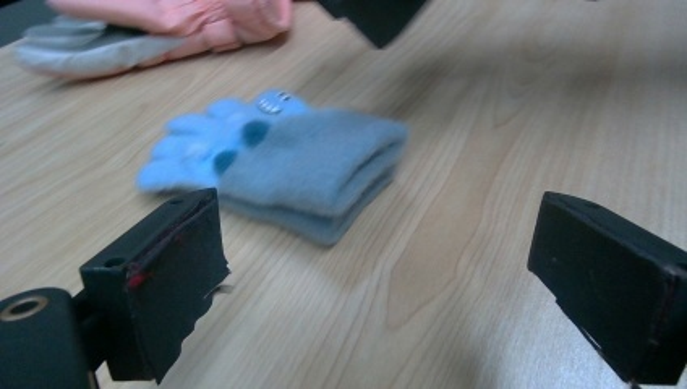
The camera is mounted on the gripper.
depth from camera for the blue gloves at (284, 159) roughly 15.4 cm
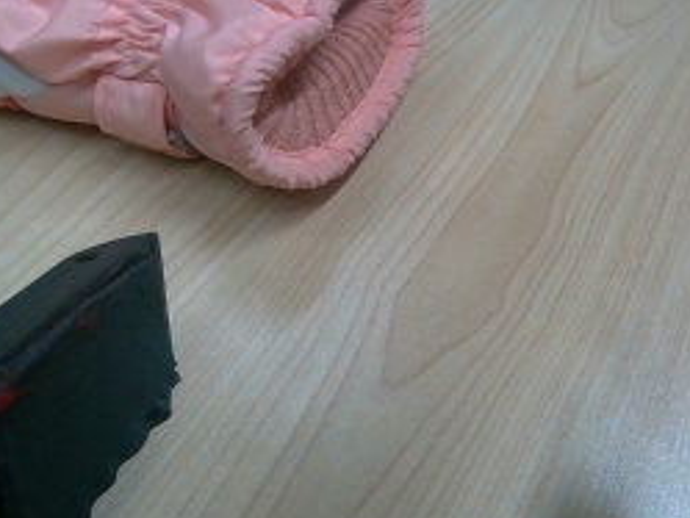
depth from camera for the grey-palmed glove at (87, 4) roughly 15.7 cm
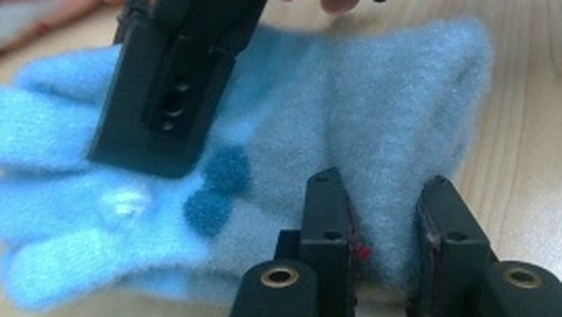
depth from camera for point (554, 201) roughly 14.5 cm
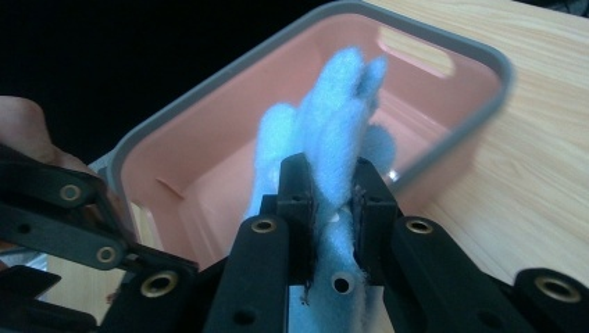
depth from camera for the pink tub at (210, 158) roughly 31.8 cm
